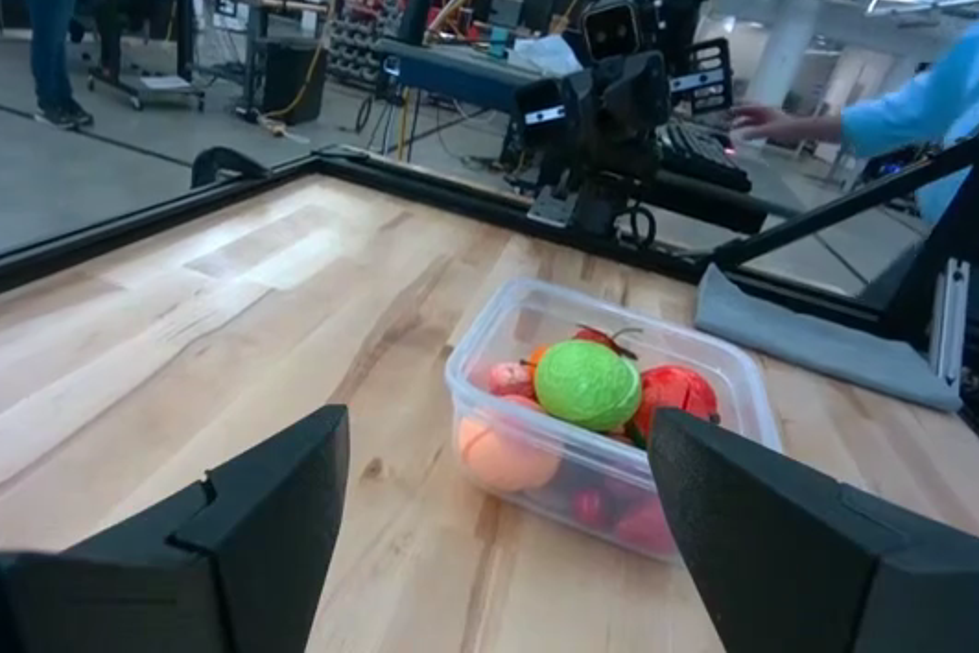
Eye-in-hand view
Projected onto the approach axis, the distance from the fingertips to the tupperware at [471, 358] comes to 0.217 meters.
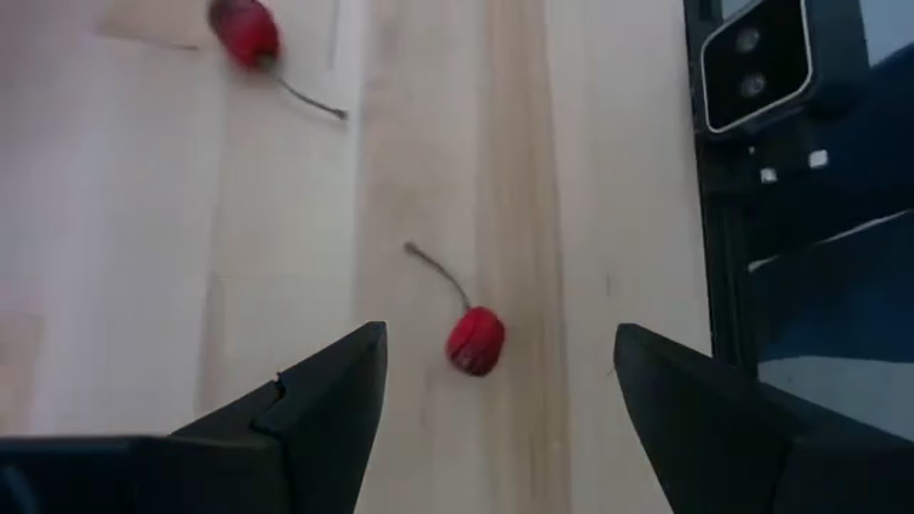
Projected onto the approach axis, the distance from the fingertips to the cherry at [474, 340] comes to 0.035 meters.
